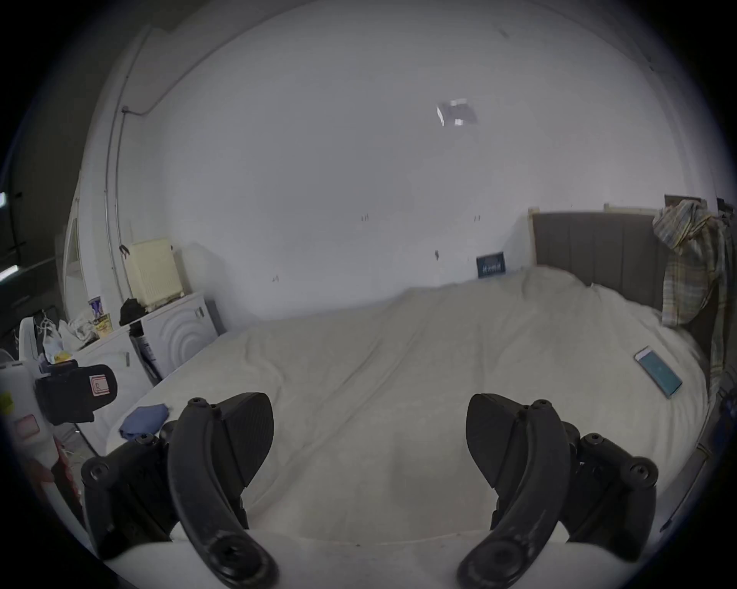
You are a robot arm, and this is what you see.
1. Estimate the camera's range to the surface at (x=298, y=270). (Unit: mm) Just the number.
1277
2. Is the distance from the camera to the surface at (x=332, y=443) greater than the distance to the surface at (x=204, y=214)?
No.
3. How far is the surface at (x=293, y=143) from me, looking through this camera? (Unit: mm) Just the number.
1056
